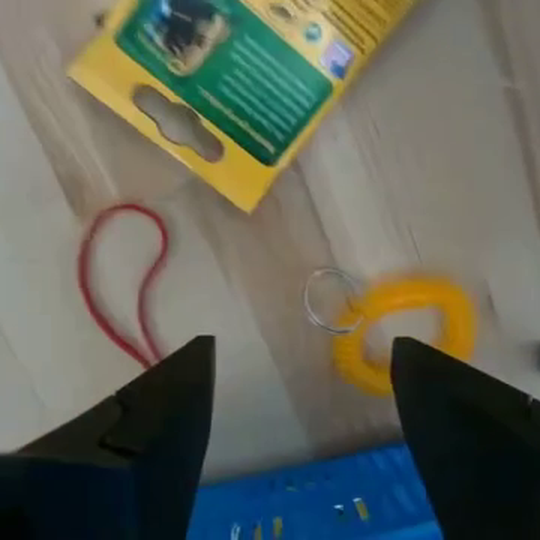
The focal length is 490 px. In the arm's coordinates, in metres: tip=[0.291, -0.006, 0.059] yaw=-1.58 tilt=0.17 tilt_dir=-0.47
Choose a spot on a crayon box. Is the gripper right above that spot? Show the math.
Crayon box: at (257, 87)
Going straight down, the gripper lands at: (273, 281)
Error right in the picture ≈ -0.007 m
Error up in the picture ≈ 0.066 m
Picture right, in the arm's axes = (cos(yaw), sin(yaw)) = (cos(-1.58), sin(-1.58)) = (-0.009, -1.000)
Picture up, in the arm's axes = (-sin(yaw), cos(yaw)) = (1.000, -0.009)
Move = error right × picture right + error up × picture up = -0.007 × (-0.009, -1.000) + 0.066 × (1.000, -0.009) = (0.066, 0.006) m
Goal = tip + move = (0.291, -0.006) + (0.066, 0.006) = (0.357, 0.000) m
Distance to move = √(0.066² + 0.006²) = 0.066 m
Lined up (within 0.02 m)? 0.066 ≥ 0.02, so no
